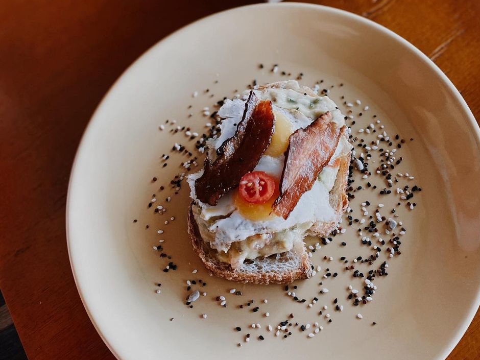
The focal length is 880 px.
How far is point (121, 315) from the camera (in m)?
0.526
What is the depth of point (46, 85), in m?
0.616
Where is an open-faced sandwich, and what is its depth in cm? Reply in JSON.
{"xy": [270, 183], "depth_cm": 51.5}
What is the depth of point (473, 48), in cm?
60.4
